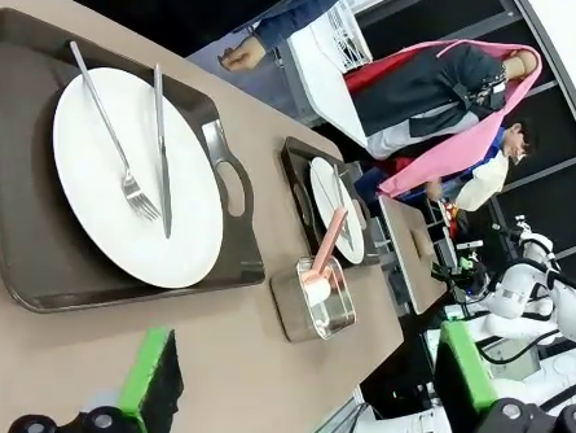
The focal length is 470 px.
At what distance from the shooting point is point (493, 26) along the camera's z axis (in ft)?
14.64

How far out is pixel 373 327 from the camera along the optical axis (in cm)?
103.5

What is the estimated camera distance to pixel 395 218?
2332 mm

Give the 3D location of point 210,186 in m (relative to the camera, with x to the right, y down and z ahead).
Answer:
(-0.100, -0.039, 0.600)

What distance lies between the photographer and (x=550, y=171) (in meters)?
4.21

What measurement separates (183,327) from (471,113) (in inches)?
74.19

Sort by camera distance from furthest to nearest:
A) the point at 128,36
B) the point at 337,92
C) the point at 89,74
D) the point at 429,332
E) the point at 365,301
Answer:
1. the point at 429,332
2. the point at 337,92
3. the point at 365,301
4. the point at 128,36
5. the point at 89,74

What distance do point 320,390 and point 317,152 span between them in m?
0.57

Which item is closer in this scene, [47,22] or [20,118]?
[20,118]

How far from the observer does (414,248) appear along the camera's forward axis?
8.070 ft

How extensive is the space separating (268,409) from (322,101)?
3.560 ft

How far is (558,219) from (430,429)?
4003mm

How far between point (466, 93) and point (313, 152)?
124.1cm

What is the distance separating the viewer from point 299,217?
0.89 meters

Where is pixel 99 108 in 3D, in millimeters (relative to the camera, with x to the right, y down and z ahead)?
(-207, -117, 477)

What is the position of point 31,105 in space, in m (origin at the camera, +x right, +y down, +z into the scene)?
(-0.247, -0.105, 0.399)

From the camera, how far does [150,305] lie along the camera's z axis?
45.7 centimetres

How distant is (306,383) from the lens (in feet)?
2.23

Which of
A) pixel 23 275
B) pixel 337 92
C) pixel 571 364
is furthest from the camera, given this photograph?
pixel 571 364

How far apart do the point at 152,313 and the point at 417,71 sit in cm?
191.3

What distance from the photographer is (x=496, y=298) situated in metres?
1.23

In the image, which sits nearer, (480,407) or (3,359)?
(480,407)

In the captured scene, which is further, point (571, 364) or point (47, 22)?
point (571, 364)
